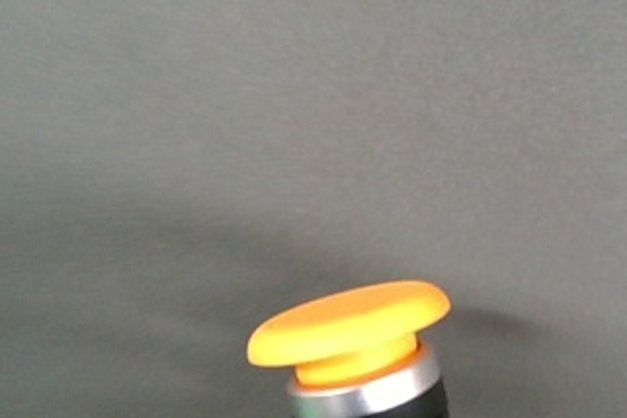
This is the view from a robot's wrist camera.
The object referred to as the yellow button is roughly 39 mm long.
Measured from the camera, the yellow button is 138 mm away.
